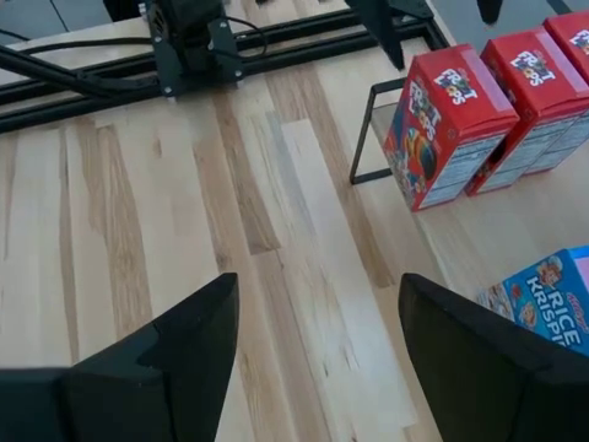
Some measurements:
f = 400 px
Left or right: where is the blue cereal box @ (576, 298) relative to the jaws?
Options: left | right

right

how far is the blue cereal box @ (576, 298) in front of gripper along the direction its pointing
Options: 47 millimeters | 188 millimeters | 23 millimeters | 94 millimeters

94 millimeters

